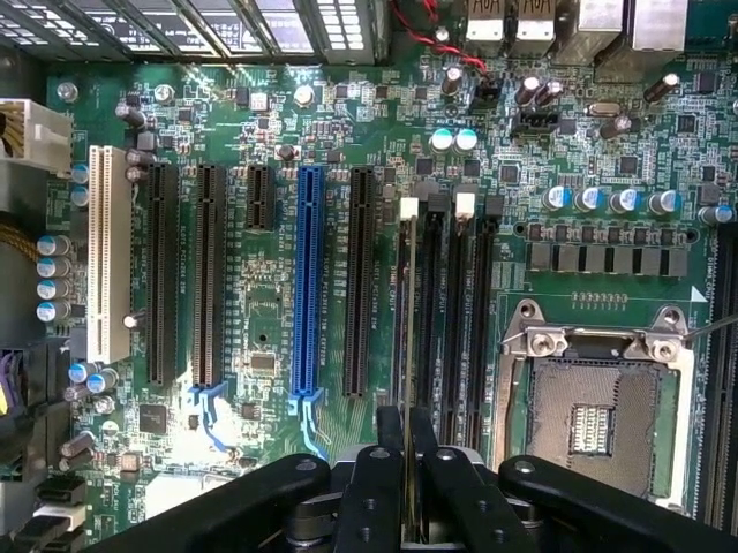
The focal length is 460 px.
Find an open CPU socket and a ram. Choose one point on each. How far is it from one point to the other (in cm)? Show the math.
Open CPU socket: pixel (600, 415), depth ≈ 18.0 cm
Ram: pixel (407, 334), depth ≈ 18.0 cm
Difference in the image plane ≈ 8.3 cm
Depth difference = 18.0 - 18.0 = 0.0 cm
Total distance = √(difference in the image plane² + depth difference²) = √(8.3² + 0.0²) = 8.3 cm
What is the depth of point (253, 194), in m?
0.18
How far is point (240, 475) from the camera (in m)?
0.19
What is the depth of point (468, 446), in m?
0.18
